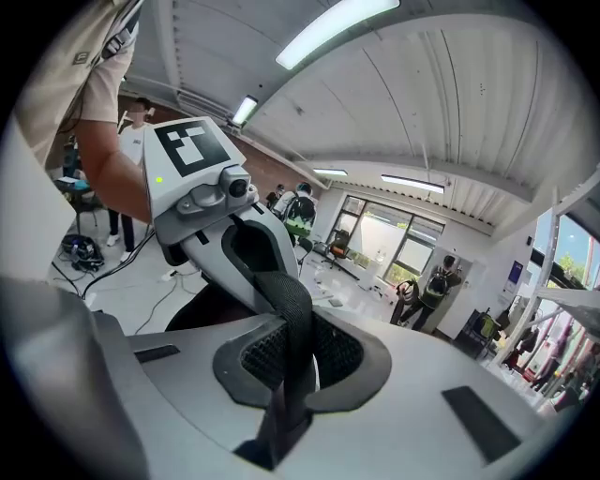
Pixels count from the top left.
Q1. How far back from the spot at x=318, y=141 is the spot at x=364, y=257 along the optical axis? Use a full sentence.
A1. The spot at x=364, y=257 is farther from the camera than the spot at x=318, y=141 by 1.59 metres.

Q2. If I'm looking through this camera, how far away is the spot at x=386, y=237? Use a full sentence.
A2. The camera is separated from the spot at x=386, y=237 by 4.10 metres.

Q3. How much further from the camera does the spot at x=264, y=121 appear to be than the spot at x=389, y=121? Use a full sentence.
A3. Depth-wise, the spot at x=264, y=121 exceeds the spot at x=389, y=121 by 1.17 metres.

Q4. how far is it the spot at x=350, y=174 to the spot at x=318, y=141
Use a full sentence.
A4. In the real scene, the spot at x=350, y=174 and the spot at x=318, y=141 are separated by 1.69 metres, point to point.

